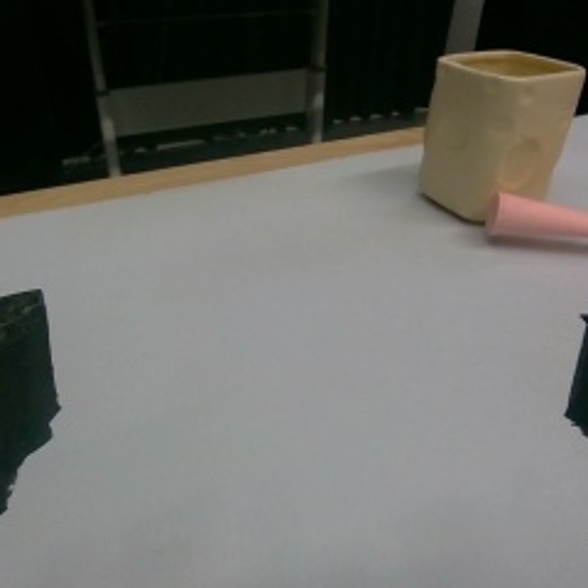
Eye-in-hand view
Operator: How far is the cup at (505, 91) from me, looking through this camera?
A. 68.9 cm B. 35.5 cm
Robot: B.
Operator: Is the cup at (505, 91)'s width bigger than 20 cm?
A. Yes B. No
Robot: B.
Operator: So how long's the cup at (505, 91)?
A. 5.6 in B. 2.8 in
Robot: A.
